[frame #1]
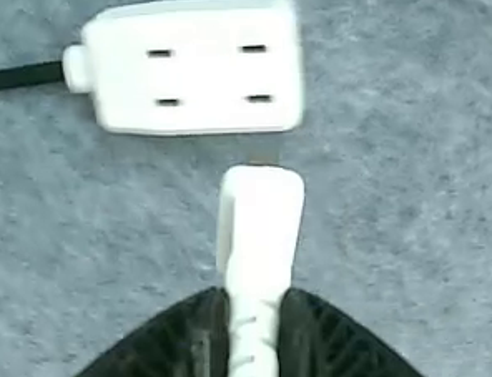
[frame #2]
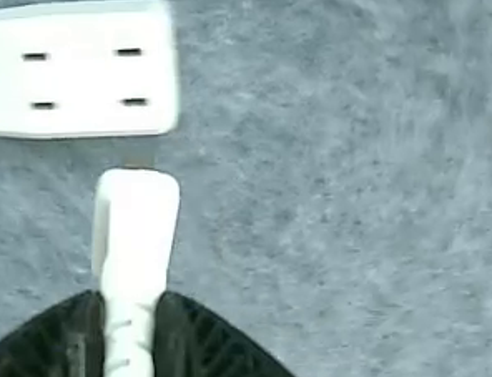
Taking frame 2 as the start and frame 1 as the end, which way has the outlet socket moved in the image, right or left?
right
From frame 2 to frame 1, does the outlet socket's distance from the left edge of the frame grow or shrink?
grow
